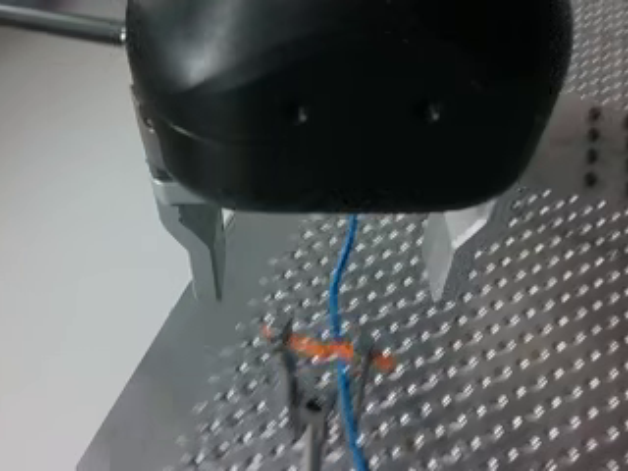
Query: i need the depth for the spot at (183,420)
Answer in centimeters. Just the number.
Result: 33.8
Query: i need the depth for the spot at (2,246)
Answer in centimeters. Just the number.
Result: 43.6
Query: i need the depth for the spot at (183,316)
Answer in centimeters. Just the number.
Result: 38.9
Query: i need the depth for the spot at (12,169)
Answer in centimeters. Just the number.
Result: 49.9
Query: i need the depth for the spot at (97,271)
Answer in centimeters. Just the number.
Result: 42.2
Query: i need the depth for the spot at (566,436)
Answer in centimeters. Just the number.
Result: 33.6
